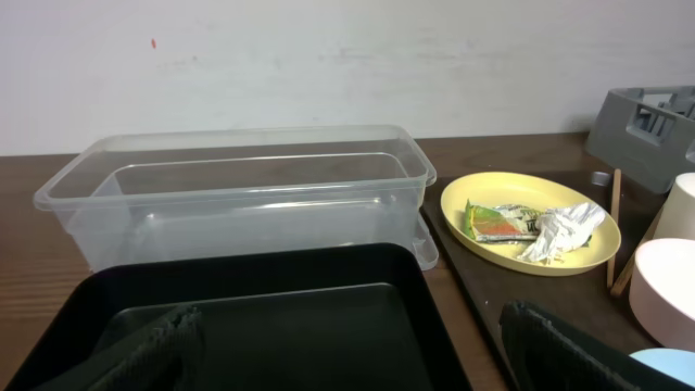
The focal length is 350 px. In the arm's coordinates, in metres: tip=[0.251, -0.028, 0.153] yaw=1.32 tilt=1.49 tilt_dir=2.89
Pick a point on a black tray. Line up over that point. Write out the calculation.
Black tray: pixel (321, 320)
Spot straight below the gripper: below the image
Error right in the image ≈ -0.018 m
Error up in the image ≈ 0.134 m
Image right, in the arm's axes = (cos(yaw), sin(yaw)) = (cos(1.32), sin(1.32)) = (0.248, 0.969)
Image up, in the arm's axes = (-sin(yaw), cos(yaw)) = (-0.969, 0.248)
Move = error right × image right + error up × image up = -0.018 × (0.248, 0.969) + 0.134 × (-0.969, 0.248) = (-0.134, 0.016) m
Goal = tip + move = (0.251, -0.028) + (-0.134, 0.016) = (0.117, -0.012) m
Length of the move = √((-0.134)² + 0.016²) = 0.135 m
Lined up already (within 0.02 m)? 0.135 ≥ 0.02, so no
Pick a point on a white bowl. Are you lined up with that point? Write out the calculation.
White bowl: pixel (655, 291)
Spot straight below the gripper: below the image
Error right in the image ≈ 0.226 m
Error up in the image ≈ 0.120 m
Image right, in the arm's axes = (cos(yaw), sin(yaw)) = (cos(1.32), sin(1.32)) = (0.248, 0.969)
Image up, in the arm's axes = (-sin(yaw), cos(yaw)) = (-0.969, 0.248)
Move = error right × image right + error up × image up = 0.226 × (0.248, 0.969) + 0.120 × (-0.969, 0.248) = (-0.060, 0.249) m
Goal = tip + move = (0.251, -0.028) + (-0.060, 0.249) = (0.191, 0.221) m
Length of the move = √((-0.060)² + 0.249²) = 0.256 m
Lined up (within 0.02 m)? 0.256 ≥ 0.02, so no
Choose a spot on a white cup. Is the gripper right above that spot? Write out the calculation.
White cup: pixel (677, 223)
Spot straight below the gripper: below the image
Error right in the image ≈ 0.301 m
Error up in the image ≈ 0.199 m
Image right, in the arm's axes = (cos(yaw), sin(yaw)) = (cos(1.32), sin(1.32)) = (0.248, 0.969)
Image up, in the arm's axes = (-sin(yaw), cos(yaw)) = (-0.969, 0.248)
Move = error right × image right + error up × image up = 0.301 × (0.248, 0.969) + 0.199 × (-0.969, 0.248) = (-0.118, 0.341) m
Goal = tip + move = (0.251, -0.028) + (-0.118, 0.341) = (0.133, 0.313) m
Length of the move = √((-0.118)² + 0.341²) = 0.361 m
Lined up (within 0.02 m)? 0.361 ≥ 0.02, so no
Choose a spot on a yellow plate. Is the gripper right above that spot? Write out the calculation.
Yellow plate: pixel (493, 189)
Spot straight below the gripper: below the image
Error right in the image ≈ 0.193 m
Error up in the image ≈ 0.343 m
Image right, in the arm's axes = (cos(yaw), sin(yaw)) = (cos(1.32), sin(1.32)) = (0.248, 0.969)
Image up, in the arm's axes = (-sin(yaw), cos(yaw)) = (-0.969, 0.248)
Move = error right × image right + error up × image up = 0.193 × (0.248, 0.969) + 0.343 × (-0.969, 0.248) = (-0.285, 0.272) m
Goal = tip + move = (0.251, -0.028) + (-0.285, 0.272) = (-0.034, 0.244) m
Length of the move = √((-0.285)² + 0.272²) = 0.394 m
Lined up (within 0.02 m)? 0.394 ≥ 0.02, so no
